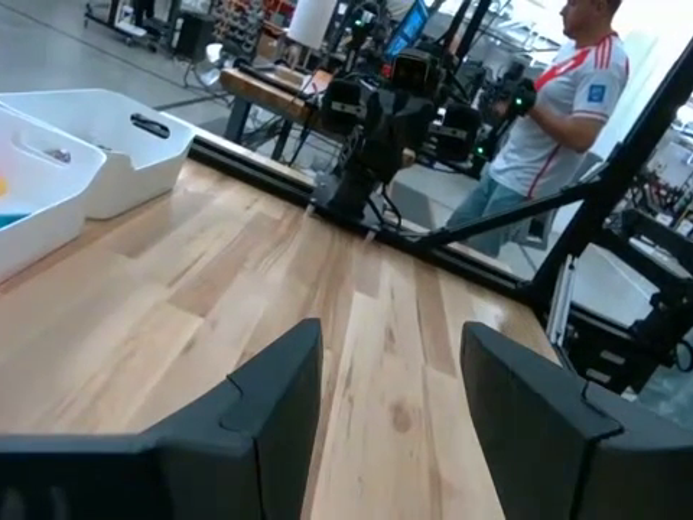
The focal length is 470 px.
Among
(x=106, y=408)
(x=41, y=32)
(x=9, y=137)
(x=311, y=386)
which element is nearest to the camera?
(x=311, y=386)

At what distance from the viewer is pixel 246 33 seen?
14.186 feet

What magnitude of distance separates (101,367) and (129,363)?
19mm

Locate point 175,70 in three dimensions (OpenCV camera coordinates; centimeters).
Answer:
(-163.1, -181.3, 449.7)

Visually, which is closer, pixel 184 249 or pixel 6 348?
pixel 6 348

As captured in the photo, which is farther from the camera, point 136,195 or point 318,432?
point 136,195

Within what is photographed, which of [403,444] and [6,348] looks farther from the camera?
[403,444]

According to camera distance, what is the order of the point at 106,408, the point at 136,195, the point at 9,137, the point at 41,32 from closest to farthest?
1. the point at 106,408
2. the point at 9,137
3. the point at 136,195
4. the point at 41,32

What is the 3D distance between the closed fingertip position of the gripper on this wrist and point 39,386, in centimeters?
29.2

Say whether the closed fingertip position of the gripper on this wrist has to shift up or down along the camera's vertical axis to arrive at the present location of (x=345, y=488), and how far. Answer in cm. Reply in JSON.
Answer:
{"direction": "down", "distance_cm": 14.1}

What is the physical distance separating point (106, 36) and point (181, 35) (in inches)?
26.63

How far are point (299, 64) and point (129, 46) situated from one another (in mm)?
3266

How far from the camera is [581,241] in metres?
0.738

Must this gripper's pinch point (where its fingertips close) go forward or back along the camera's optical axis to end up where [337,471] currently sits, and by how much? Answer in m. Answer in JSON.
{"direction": "forward", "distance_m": 0.228}

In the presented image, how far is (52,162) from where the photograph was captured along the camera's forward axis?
1.481 feet

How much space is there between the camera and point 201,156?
0.761 metres

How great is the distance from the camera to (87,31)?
14.200ft

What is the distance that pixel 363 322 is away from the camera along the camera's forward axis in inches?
20.97

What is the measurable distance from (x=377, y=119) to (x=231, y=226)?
0.230 metres

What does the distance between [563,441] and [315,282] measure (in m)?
0.511

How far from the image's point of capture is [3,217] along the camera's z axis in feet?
1.368

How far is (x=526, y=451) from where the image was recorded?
7.6 centimetres

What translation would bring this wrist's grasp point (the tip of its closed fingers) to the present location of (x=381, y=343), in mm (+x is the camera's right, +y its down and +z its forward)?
(26, 71, 403)

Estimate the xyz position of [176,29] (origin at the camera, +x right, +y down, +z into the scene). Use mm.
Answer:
(-1624, -2208, 4512)

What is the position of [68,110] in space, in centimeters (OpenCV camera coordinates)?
(-32.9, -17.7, 55.9)

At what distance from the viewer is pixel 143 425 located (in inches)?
12.12

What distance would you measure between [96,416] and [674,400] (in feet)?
9.293
